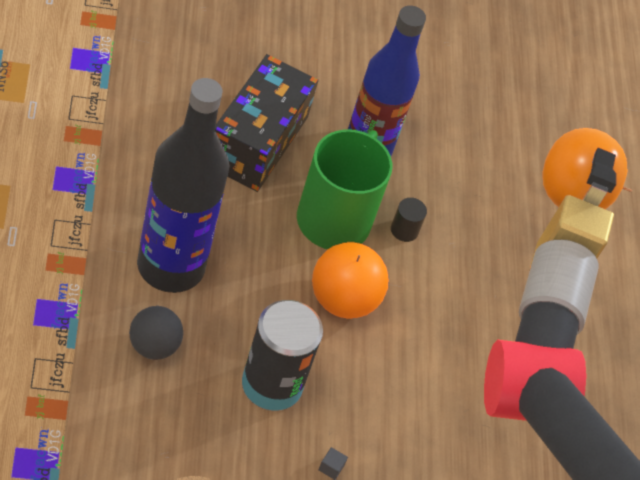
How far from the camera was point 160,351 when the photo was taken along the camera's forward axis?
174.1cm

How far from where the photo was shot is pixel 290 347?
5.482 feet

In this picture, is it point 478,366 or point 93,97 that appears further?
point 93,97

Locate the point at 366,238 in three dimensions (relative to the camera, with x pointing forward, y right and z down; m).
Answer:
(1.916, 0.053, -0.002)

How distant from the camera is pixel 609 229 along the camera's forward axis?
1.502 metres

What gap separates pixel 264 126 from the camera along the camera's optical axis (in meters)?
1.891

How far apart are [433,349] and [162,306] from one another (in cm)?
30.8

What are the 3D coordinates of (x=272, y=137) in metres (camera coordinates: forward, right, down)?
(1.884, -0.053, -0.115)

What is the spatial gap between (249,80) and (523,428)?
50.3cm

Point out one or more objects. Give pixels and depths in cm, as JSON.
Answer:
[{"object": "bottle", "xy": [185, 196], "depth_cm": 168.3}]

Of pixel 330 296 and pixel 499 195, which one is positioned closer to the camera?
pixel 330 296

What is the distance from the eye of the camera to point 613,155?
154.3 centimetres

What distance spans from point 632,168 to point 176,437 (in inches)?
27.06

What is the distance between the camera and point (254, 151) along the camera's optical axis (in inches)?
73.79

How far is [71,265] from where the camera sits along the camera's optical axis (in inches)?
112.60

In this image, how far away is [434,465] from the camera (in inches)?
69.50

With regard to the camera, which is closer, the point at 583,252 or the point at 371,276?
the point at 583,252

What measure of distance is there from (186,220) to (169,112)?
28.7 cm
